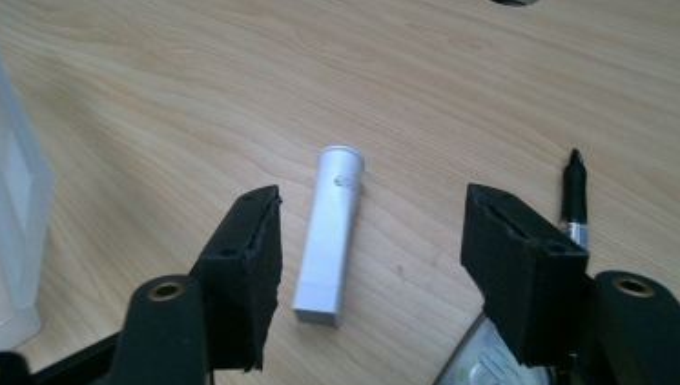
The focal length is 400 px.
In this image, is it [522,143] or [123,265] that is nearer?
[123,265]

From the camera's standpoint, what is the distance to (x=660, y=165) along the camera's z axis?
23.1 cm

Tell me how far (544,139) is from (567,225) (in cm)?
6.8

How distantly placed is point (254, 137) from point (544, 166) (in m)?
0.18

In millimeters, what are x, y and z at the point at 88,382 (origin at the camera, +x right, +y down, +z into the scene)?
(-40, 30, 63)

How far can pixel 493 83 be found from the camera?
28.0cm

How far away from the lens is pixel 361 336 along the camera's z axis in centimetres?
17.6

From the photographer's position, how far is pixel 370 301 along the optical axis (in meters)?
0.19

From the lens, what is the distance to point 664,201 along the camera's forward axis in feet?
0.71

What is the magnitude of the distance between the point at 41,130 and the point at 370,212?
0.23m

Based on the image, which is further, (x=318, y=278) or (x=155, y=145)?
(x=155, y=145)

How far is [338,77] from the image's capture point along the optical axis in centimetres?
28.9

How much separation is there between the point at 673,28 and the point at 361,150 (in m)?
0.28

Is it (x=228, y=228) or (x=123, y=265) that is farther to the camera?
(x=123, y=265)

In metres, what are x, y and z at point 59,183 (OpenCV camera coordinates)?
(-0.169, -0.006, 0.236)

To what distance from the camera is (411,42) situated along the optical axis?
0.31 metres

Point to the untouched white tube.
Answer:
(330,236)

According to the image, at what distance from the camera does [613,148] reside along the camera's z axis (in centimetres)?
23.9
